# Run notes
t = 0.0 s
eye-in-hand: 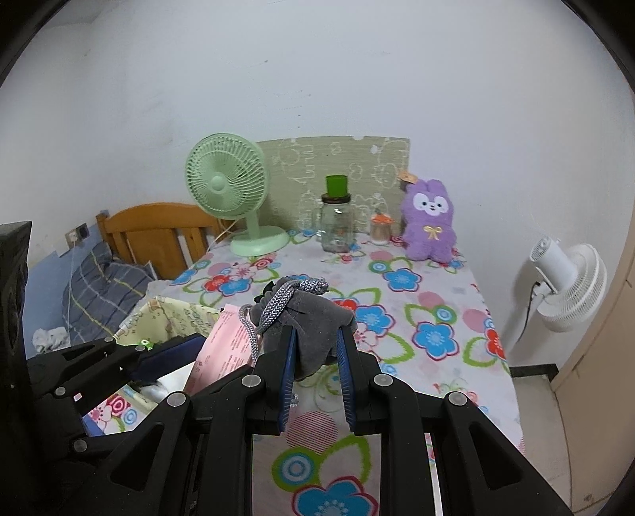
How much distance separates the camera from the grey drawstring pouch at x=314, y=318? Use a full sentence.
The range from the camera to the grey drawstring pouch at x=314, y=318 is 12.2 cm.
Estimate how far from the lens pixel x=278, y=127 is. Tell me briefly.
Pixel x=278, y=127 appears at a camera distance of 61.1 cm.
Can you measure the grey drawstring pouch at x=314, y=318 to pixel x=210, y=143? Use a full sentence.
The grey drawstring pouch at x=314, y=318 and pixel x=210, y=143 are 50.7 cm apart.
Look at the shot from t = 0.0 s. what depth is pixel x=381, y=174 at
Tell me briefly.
Measured from the camera, pixel x=381, y=174 is 61.9 cm away.
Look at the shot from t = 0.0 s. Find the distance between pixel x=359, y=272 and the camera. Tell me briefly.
The camera is separated from pixel x=359, y=272 by 53.0 cm.
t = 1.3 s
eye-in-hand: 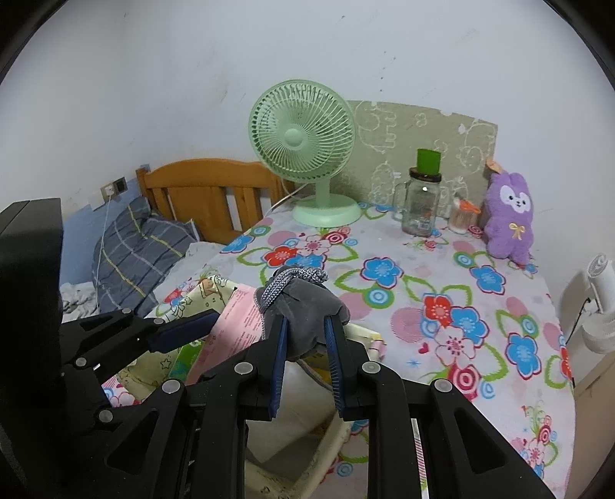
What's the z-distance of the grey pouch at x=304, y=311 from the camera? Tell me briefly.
The grey pouch at x=304, y=311 sits 12.5 cm from the camera.
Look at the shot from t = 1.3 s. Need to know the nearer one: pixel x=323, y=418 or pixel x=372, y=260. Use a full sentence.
Weighing pixel x=323, y=418 against pixel x=372, y=260 for camera distance, the nearer is pixel x=323, y=418.
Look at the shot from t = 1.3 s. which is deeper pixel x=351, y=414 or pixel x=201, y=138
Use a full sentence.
Comparing pixel x=351, y=414 with pixel x=201, y=138, the object at greater depth is pixel x=201, y=138.
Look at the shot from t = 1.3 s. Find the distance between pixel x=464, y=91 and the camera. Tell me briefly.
The scene depth at pixel x=464, y=91 is 34.7 cm.
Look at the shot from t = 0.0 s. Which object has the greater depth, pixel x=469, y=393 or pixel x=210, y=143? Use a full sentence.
Comparing pixel x=469, y=393 with pixel x=210, y=143, the object at greater depth is pixel x=210, y=143.
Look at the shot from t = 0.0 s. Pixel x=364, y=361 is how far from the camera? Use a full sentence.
Seen from the camera, pixel x=364, y=361 lies at a depth of 9.2 cm.
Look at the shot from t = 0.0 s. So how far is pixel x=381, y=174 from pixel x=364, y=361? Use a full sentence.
Measured in 3D, the distance from pixel x=381, y=174 to pixel x=364, y=361 is 63.0 cm.
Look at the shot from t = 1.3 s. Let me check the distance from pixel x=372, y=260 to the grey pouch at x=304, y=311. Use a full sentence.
The straight-line distance between pixel x=372, y=260 and the grey pouch at x=304, y=311 is 32.8 cm.
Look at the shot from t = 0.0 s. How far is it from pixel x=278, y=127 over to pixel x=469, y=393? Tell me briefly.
The straight-line distance between pixel x=278, y=127 and pixel x=469, y=393 is 75.0 cm.
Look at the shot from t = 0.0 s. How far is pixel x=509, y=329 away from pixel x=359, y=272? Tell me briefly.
The 3D distance between pixel x=509, y=329 and pixel x=359, y=272 comes to 76.8 cm.
